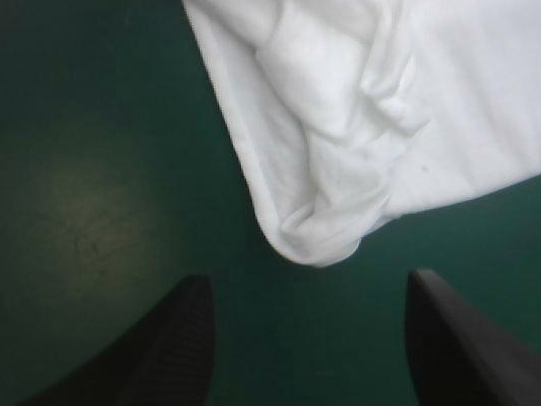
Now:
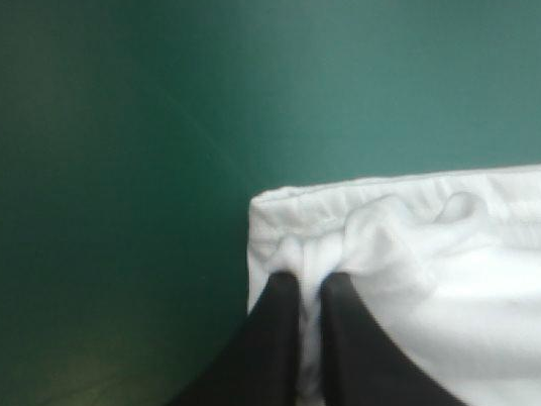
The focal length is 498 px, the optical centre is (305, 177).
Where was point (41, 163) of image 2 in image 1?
out of view
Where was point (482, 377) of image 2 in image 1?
out of view
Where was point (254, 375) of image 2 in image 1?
on the gripper
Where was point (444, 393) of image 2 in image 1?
on the gripper
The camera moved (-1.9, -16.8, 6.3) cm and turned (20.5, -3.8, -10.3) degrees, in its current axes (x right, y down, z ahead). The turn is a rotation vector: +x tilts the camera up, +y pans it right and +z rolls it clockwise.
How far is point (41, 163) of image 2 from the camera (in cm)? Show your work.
Match in image 1: out of view, so can't triangulate
Depth by eye ~ 19.7 cm
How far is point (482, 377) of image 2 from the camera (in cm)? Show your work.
Match in image 1: out of view, so can't triangulate
Depth by eye ~ 15.9 cm
